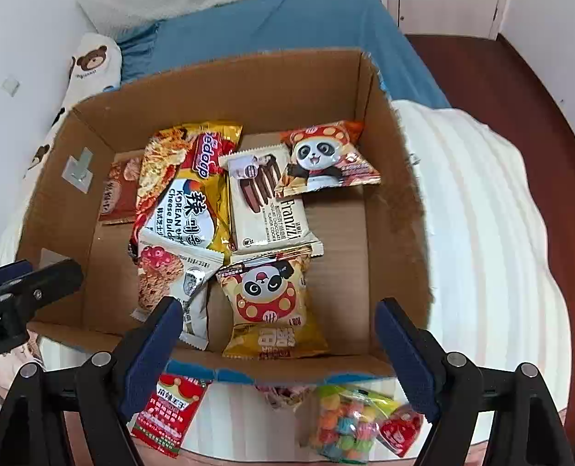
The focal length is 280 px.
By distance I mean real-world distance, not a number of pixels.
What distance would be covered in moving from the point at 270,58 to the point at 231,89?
0.185 ft

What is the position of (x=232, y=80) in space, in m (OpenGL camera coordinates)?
(-0.055, 0.153, -0.248)

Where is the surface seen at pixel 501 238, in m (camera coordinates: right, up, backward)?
(0.237, -0.009, -0.247)

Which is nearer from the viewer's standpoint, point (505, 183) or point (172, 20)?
point (505, 183)

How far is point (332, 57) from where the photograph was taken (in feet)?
0.72

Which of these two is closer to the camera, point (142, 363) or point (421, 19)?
point (142, 363)

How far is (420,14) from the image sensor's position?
4.867ft

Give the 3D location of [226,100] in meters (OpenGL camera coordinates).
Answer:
(-0.065, 0.142, -0.274)

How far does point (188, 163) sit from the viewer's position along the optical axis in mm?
279

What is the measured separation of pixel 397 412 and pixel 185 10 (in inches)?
69.78

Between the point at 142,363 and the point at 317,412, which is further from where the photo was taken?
the point at 317,412

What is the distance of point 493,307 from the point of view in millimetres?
226

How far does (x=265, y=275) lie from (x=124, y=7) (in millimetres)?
1762

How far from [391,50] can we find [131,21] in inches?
57.15

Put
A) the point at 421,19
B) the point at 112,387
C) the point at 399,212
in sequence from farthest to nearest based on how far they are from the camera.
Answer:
the point at 421,19 > the point at 399,212 > the point at 112,387

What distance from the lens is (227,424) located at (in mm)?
234

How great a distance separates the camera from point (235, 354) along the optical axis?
22.7 centimetres

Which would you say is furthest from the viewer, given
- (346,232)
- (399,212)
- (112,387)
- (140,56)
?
(140,56)

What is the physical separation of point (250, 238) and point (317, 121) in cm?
15.5

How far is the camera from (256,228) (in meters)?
0.25

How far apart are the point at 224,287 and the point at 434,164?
0.865 feet

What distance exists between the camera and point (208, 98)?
268 mm

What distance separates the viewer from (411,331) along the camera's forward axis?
0.298 ft
